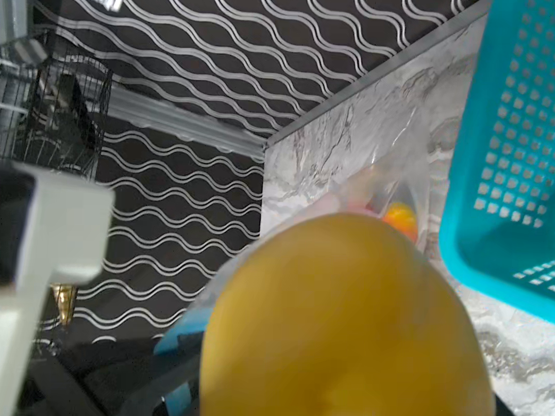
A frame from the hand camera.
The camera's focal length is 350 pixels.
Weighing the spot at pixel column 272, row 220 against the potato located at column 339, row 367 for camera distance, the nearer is the potato located at column 339, row 367.
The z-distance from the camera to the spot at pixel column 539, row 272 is 19.7 centimeters.
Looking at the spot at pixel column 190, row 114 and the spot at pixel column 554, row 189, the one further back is the spot at pixel column 190, row 114.
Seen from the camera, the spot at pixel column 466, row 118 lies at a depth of 22.5 centimeters.
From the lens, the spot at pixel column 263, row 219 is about 69.1 centimeters away.
